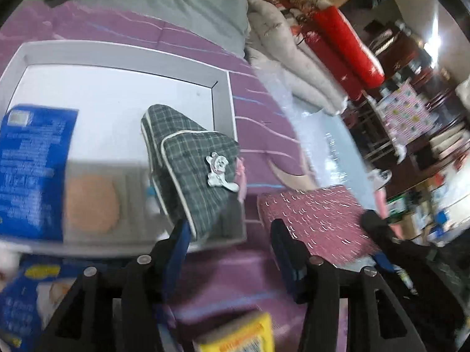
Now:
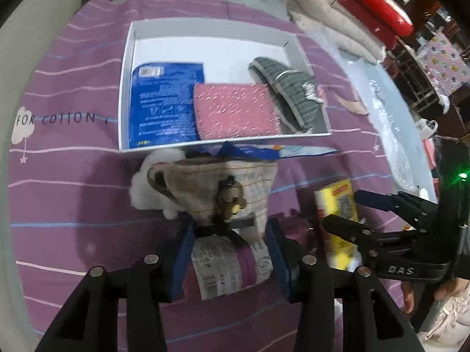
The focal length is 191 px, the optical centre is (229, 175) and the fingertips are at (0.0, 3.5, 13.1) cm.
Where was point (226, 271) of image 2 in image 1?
out of view
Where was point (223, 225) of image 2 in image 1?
out of view
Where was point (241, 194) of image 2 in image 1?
out of view
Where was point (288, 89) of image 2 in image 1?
[177, 161]
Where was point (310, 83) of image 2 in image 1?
[222, 156]
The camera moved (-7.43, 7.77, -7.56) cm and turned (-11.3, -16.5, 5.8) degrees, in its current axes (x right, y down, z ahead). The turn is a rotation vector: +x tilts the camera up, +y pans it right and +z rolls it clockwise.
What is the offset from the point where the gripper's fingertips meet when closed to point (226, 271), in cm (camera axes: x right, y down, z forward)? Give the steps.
Match in image 1: out of view, so can't triangulate
Depth ~ 12.8 cm
Right of the camera ~ -0.2 cm
Down from the camera ~ 7.0 cm
Offset = (right, down, depth) - fingertips = (-0.2, 7.0, 12.8) - (0.0, 3.5, 13.1) = (-0.2, 3.5, -0.3) cm
Between the fingers? no
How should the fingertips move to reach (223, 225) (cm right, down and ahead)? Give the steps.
Match in image 1: out of view, so can't triangulate
Depth ~ 12.3 cm
Right of the camera = (x - centre x) * depth / focal length = (223 - 229) * 12.3 / 191 = -0.4 cm
Down from the camera = (y - centre y) * depth / focal length = (225 - 175) * 12.3 / 191 = 3.2 cm
Offset = (right, down, depth) - fingertips = (-0.4, 3.2, 12.3) - (0.0, 3.5, 13.1) = (-0.4, -0.3, -0.8) cm
Between the fingers? yes
